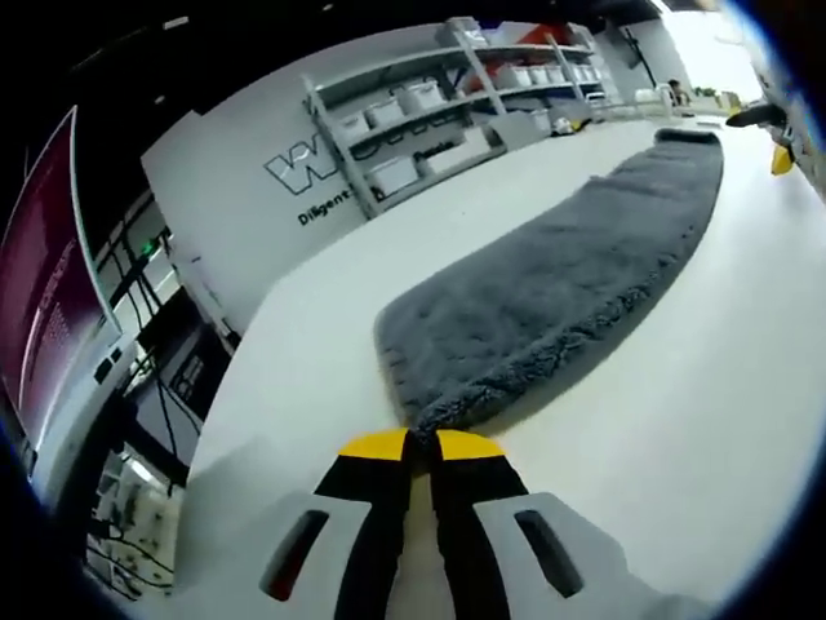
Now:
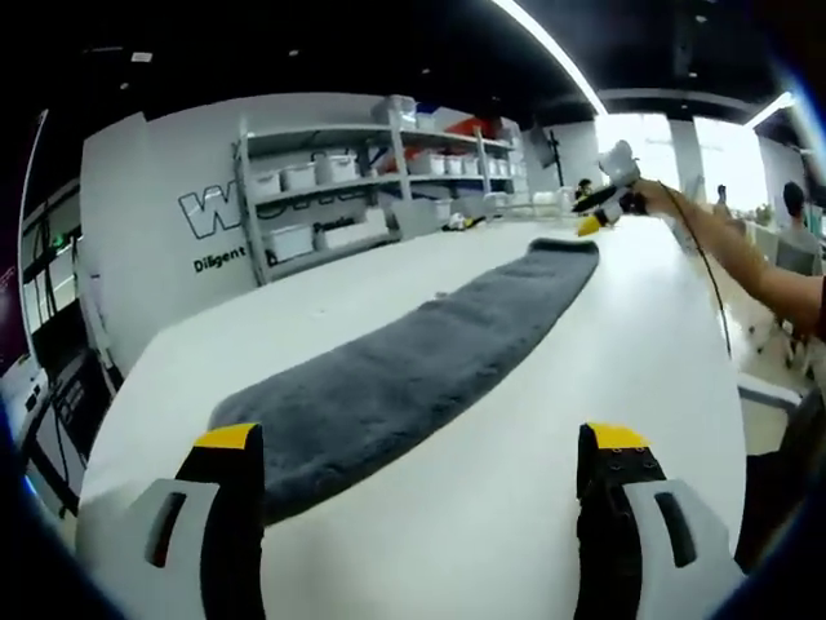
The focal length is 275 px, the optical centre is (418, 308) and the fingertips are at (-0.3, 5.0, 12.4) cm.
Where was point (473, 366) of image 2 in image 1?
[672, 228]
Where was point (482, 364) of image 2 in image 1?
[680, 227]
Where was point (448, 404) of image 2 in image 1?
[668, 261]
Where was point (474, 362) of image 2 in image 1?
[671, 224]
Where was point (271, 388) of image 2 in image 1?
[452, 275]
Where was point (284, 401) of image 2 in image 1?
[475, 281]
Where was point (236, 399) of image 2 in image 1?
[406, 298]
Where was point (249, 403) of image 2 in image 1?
[428, 296]
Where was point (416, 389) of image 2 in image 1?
[627, 248]
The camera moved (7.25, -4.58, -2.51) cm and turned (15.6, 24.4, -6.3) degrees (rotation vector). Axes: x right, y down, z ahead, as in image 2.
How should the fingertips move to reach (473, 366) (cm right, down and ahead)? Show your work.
Same point in image 1: (672, 228)
Lens distortion: too large to triangulate
Estimated depth ≈ 23.5 cm
Right of the camera ≈ 4.8 cm
Down from the camera ≈ 5.1 cm
Offset = (right, down, depth) - fingertips = (4.8, 5.1, 23.5) - (-0.3, 5.0, 12.4) = (5.1, 0.1, 11.1) cm
Is that point where the fingertips would close? no
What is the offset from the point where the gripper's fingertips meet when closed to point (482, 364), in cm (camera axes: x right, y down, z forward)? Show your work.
Same point in image 1: (680, 227)
Lens distortion: too large to triangulate
Estimated depth ≈ 23.4 cm
Right of the camera ≈ 5.6 cm
Down from the camera ≈ 4.9 cm
Offset = (right, down, depth) - fingertips = (5.6, 4.9, 23.4) - (-0.3, 5.0, 12.4) = (5.9, -0.1, 11.0) cm
Is that point where the fingertips would close? no
